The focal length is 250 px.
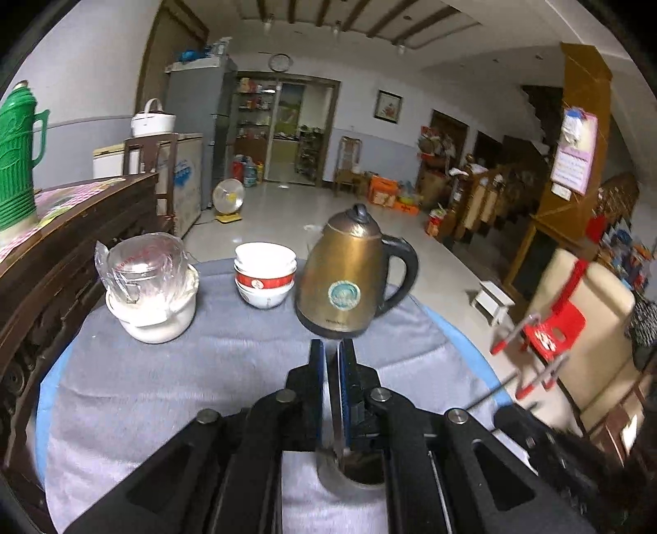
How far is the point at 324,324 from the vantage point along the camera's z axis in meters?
0.454

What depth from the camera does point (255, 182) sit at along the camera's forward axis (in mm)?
3904

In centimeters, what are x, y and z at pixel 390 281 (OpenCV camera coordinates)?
(50.2, -0.5, 197.5)

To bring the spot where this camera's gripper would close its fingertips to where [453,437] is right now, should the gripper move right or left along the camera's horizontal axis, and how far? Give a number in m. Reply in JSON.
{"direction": "right", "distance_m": 0.037}

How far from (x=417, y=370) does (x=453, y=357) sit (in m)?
0.099

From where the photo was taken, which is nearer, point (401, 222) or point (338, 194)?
point (401, 222)

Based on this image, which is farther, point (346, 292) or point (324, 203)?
point (324, 203)

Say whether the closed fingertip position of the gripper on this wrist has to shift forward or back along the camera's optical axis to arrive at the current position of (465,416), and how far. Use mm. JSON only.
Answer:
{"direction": "back", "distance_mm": 67}

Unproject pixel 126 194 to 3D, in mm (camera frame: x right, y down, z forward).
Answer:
(-547, -239, 492)

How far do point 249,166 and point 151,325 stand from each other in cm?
399.6

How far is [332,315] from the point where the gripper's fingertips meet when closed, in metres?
0.310

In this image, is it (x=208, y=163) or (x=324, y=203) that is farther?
(x=324, y=203)

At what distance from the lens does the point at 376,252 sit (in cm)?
41.8

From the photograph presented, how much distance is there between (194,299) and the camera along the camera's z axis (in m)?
0.407

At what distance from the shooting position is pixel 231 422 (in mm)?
72

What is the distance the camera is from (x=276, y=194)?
357.4 centimetres

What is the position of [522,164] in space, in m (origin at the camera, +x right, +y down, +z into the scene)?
(2.802, -1.696, 2.530)

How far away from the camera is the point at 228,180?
88.83 inches

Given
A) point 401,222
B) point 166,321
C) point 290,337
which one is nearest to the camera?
point 166,321

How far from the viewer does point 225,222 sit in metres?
2.411

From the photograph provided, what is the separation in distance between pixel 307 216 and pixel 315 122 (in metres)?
2.544

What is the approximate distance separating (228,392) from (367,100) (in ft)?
16.035

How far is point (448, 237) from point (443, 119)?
2919mm

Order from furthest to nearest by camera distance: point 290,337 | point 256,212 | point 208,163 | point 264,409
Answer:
point 256,212 > point 208,163 > point 290,337 > point 264,409

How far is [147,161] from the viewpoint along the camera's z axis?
1073mm

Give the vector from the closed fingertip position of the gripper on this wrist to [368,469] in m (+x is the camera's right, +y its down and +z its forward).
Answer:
(0.043, 0.163, 0.080)

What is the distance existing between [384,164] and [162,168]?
162.98 inches
